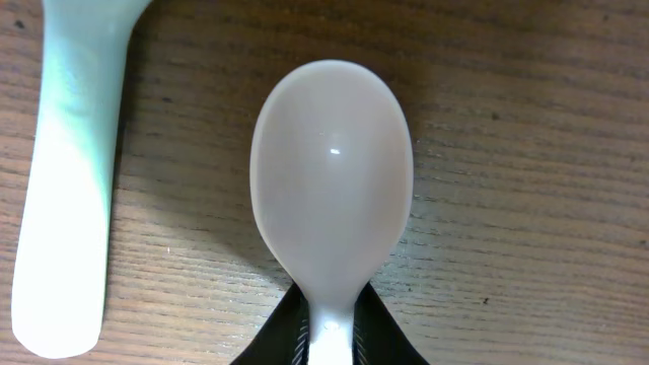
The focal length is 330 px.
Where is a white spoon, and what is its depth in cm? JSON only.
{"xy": [332, 155], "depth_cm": 6.7}
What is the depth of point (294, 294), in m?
0.083
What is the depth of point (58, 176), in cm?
6.8
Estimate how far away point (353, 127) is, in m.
0.065
